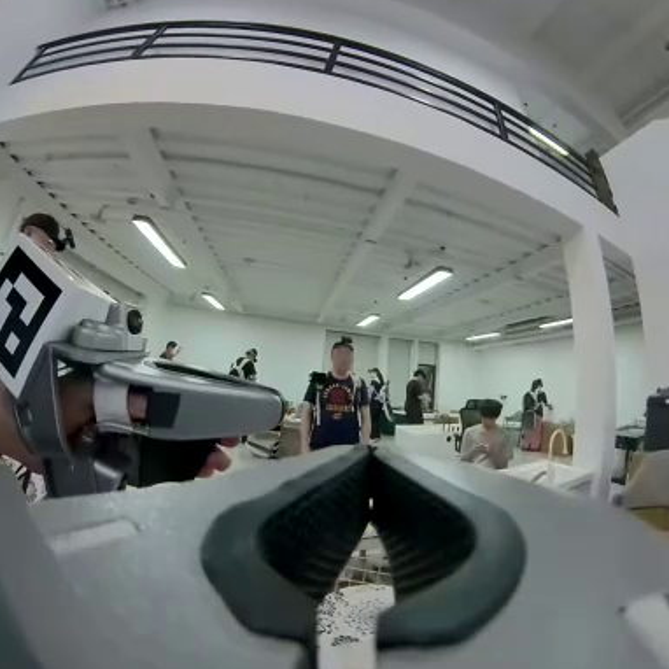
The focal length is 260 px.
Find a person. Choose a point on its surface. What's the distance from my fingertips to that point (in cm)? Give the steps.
Where the fingertips would meet: pixel (356, 440), depth: about 10.7 cm
Person: pixel (338, 387), depth: about 204.4 cm
Forward = object depth - fingertip depth = 204.4 - 10.7 = 193.7 cm
Right of the fingertips: about -26.4 cm
Down from the fingertips: about 51.8 cm
Distance = sqrt(forward^2 + right^2 + down^2) = sqrt(193.7^2 + (-26.4)^2 + 51.8^2) = 202.2 cm
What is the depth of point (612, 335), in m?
1.590
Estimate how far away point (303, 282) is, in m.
4.131
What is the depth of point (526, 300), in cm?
431.0
